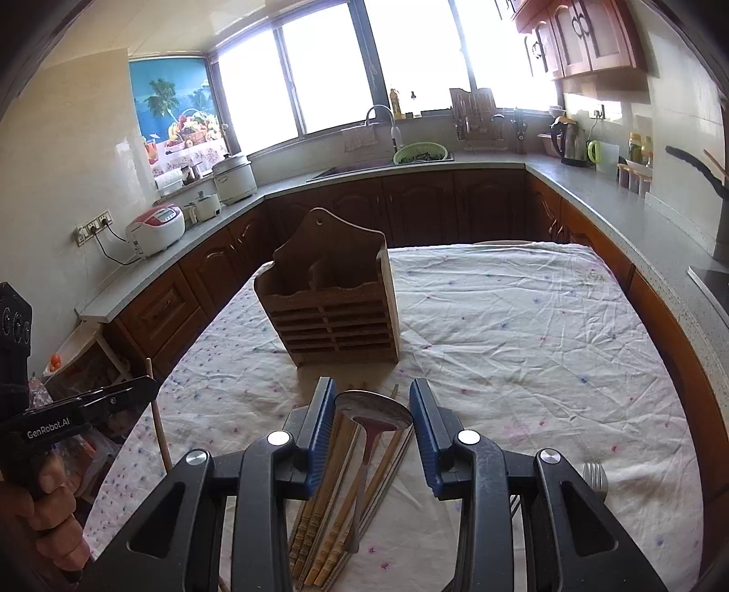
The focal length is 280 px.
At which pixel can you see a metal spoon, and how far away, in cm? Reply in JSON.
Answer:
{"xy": [375, 410], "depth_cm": 11.5}

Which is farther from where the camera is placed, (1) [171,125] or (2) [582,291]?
(1) [171,125]

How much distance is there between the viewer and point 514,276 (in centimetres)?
43.1

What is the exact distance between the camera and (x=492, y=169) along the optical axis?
42.85 inches

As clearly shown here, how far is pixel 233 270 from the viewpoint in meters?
1.28

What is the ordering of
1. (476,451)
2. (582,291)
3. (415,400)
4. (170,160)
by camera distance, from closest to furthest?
(476,451) < (415,400) < (582,291) < (170,160)

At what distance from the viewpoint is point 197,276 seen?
1.07m

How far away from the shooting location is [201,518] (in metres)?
0.04

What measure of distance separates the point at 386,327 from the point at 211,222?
1.32 metres

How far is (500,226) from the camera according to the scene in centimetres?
125.0

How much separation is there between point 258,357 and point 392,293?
0.731 feet

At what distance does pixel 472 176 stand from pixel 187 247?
1.32m

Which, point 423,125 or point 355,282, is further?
point 423,125

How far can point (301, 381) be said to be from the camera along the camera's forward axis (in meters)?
0.34

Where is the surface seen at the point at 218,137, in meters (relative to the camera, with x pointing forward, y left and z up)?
(1.773, 1.286, 1.478)

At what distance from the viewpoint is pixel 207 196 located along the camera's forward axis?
50.16 inches

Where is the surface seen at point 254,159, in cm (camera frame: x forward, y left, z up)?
(189.2, 94.3, 124.6)

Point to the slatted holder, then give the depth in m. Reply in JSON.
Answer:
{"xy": [335, 296], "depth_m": 0.291}

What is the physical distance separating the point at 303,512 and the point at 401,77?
2.20 m
